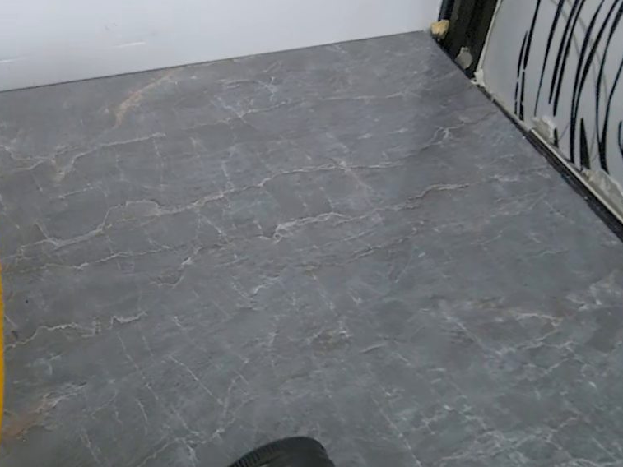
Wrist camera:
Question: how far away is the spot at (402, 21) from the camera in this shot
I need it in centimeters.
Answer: Roughly 49.3 cm.

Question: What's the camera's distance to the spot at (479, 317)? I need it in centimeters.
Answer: Roughly 25.9 cm.

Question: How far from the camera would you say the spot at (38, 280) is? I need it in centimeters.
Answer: Roughly 25.0 cm.

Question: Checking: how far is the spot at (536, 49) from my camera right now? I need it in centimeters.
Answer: Roughly 45.2 cm.

